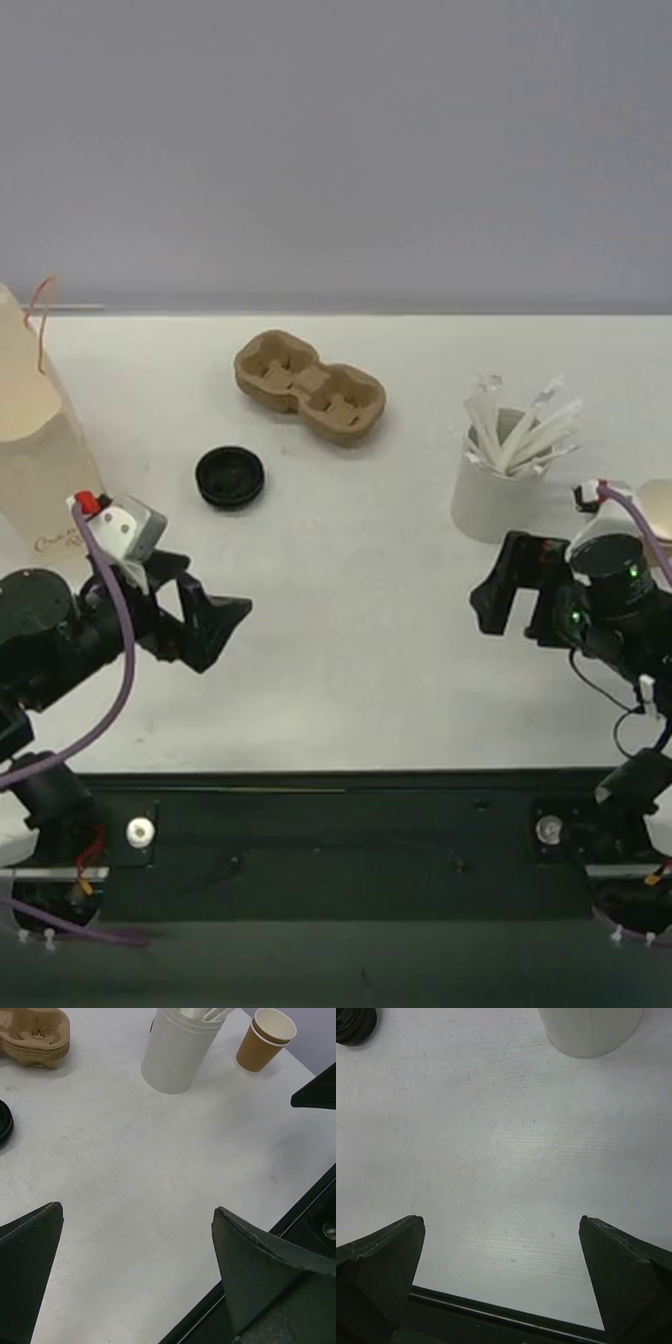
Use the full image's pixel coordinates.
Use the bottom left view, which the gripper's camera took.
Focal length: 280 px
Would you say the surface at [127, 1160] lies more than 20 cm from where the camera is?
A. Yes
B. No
A. Yes
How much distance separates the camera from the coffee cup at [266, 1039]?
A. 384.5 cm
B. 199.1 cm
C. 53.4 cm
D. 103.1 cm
C. 53.4 cm
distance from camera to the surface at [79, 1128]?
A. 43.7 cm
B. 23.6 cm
A. 43.7 cm
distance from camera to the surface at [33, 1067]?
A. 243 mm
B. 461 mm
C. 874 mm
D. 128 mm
B. 461 mm
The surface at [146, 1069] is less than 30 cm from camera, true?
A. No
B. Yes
A. No
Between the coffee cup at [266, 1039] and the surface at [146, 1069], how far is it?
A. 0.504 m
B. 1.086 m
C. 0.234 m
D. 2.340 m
C. 0.234 m
